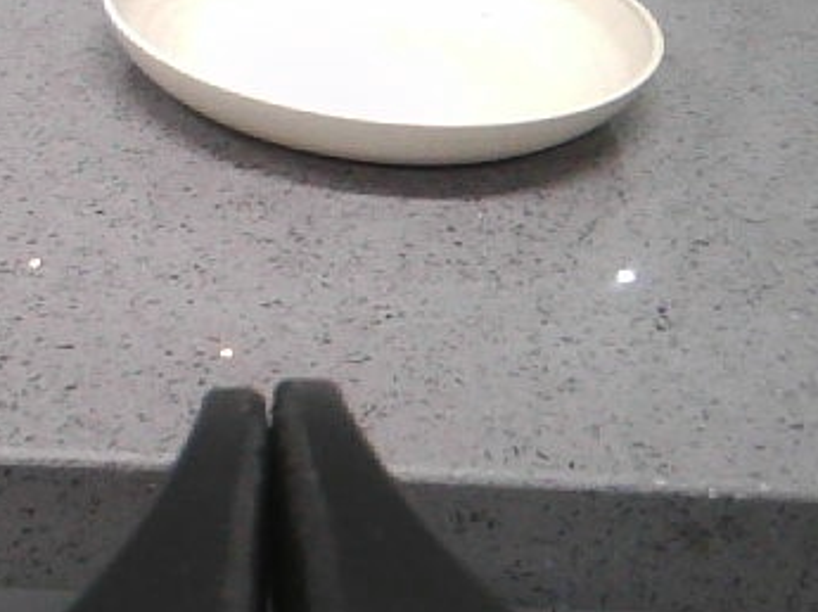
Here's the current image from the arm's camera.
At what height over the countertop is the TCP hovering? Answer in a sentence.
The tool tip's height over the countertop is 9.1 cm.
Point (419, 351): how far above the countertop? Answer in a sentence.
Measured up from the countertop, point (419, 351) is at 0.0 cm.
